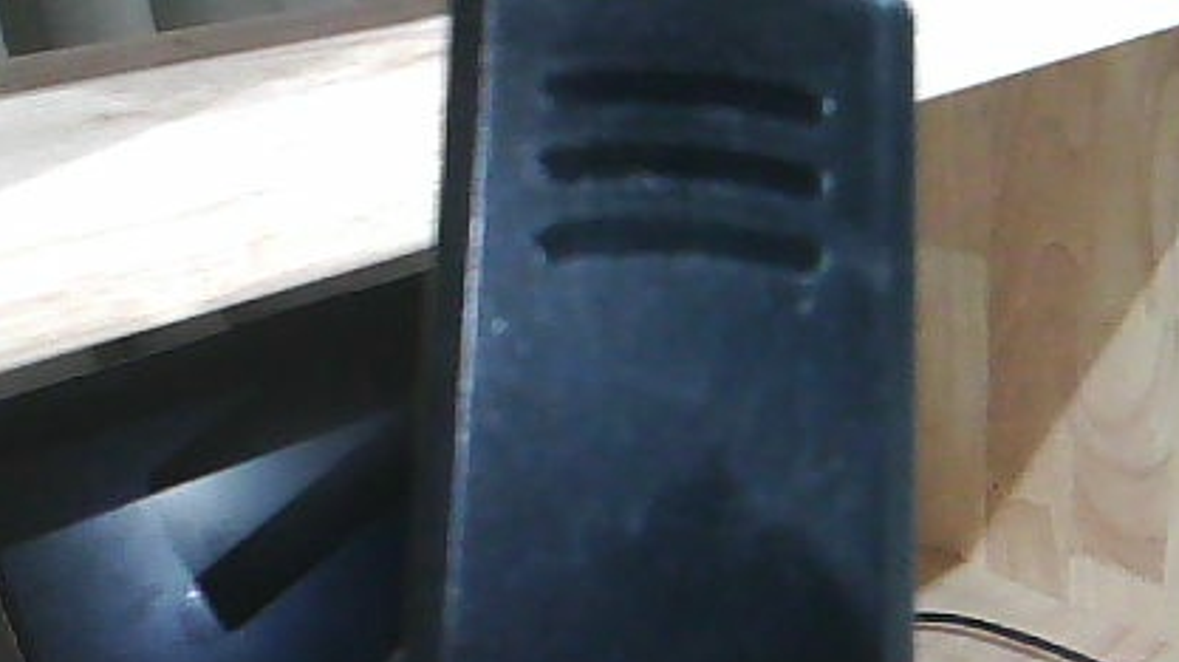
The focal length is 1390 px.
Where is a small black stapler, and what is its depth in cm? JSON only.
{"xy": [657, 422], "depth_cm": 8.8}
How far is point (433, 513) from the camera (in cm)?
8.7
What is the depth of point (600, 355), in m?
0.088
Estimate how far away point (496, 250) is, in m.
0.087
